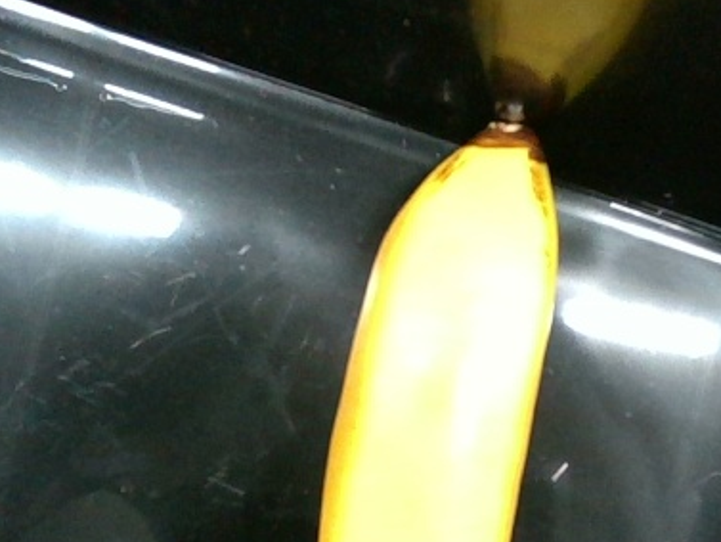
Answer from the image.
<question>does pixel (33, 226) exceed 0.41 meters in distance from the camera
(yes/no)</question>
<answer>No</answer>
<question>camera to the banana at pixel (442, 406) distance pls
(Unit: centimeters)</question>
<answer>About 12.4 centimeters</answer>
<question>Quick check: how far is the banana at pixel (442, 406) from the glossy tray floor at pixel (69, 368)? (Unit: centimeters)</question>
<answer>About 9.3 centimeters</answer>
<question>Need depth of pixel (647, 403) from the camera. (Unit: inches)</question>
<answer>About 6.4 inches</answer>
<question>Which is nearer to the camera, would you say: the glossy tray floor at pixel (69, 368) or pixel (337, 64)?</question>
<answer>Pixel (337, 64)</answer>
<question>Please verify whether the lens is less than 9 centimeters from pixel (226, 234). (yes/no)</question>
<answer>No</answer>
